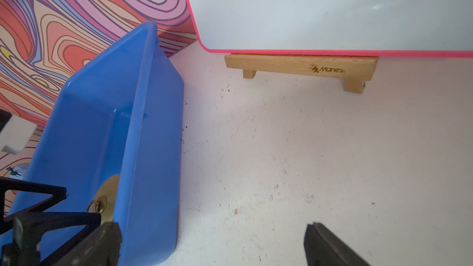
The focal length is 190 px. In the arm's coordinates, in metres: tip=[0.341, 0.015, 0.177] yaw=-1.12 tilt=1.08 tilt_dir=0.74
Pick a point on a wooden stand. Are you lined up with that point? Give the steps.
Wooden stand: pixel (354, 69)
Going straight down, the gripper lands at: (287, 243)
Gap right in the picture ≈ 0.109 m
Gap up in the picture ≈ 0.150 m
Picture right, in the arm's axes = (cos(yaw), sin(yaw)) = (cos(-1.12), sin(-1.12)) = (0.436, -0.900)
Picture up, in the arm's axes = (-sin(yaw), cos(yaw)) = (0.900, 0.436)
Move = gap right × picture right + gap up × picture up = 0.109 × (0.436, -0.900) + 0.150 × (0.900, 0.436) = (0.183, -0.033) m
Goal = tip + move = (0.341, 0.015) + (0.183, -0.033) = (0.524, -0.018) m
Distance to move = √(0.183² + (-0.033)²) = 0.186 m
Lined up (within 0.02 m)? 0.186 ≥ 0.02, so no
